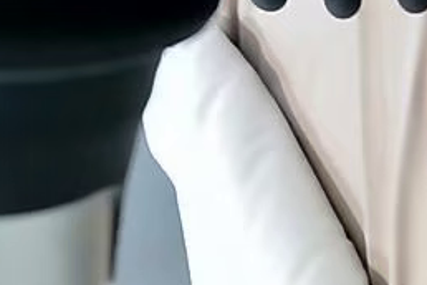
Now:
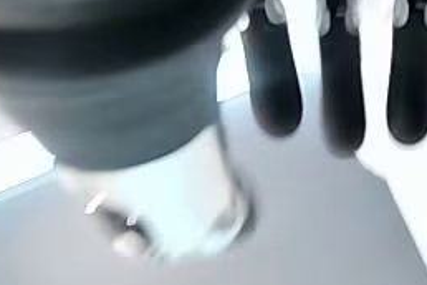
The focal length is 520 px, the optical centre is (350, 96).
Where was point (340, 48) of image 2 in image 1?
moved
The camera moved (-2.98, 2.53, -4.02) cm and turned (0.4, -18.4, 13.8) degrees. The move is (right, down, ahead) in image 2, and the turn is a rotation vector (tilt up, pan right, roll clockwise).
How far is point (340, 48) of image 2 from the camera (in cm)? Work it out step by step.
Same point in image 1: it moved, so can't triangulate
Depth by eye ~ 13.9 cm
